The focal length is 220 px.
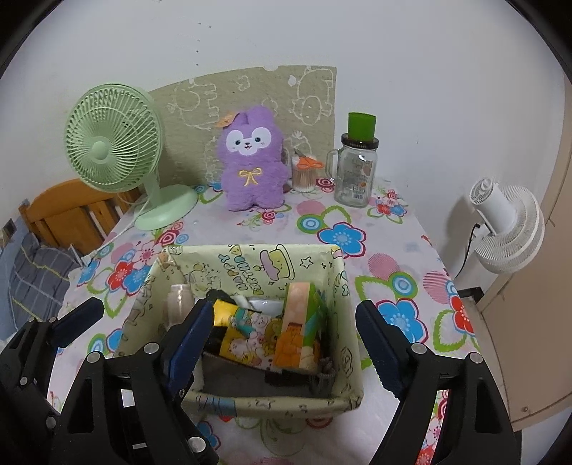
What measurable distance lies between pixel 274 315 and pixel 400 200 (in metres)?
0.392

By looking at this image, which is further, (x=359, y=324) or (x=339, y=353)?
(x=339, y=353)

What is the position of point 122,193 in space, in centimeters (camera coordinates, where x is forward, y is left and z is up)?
(49.4, 46.4, 14.8)

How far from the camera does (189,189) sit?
490mm

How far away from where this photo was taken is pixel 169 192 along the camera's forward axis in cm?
48.1

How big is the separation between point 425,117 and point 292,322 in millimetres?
567

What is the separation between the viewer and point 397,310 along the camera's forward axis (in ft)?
0.842

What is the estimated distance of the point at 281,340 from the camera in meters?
0.154

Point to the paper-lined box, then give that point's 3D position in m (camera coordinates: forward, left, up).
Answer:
[250, 402], at (0.112, 0.021, -0.099)

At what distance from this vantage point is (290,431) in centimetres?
16.1

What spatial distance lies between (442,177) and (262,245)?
598 mm

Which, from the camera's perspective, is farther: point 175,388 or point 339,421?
point 339,421

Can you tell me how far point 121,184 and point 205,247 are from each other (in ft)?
0.871

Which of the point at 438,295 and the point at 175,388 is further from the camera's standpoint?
the point at 438,295

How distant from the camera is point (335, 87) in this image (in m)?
0.382

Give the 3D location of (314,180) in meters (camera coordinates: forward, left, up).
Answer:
(0.471, -0.067, 0.144)

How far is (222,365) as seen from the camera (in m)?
0.214

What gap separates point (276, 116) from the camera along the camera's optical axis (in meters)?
0.434
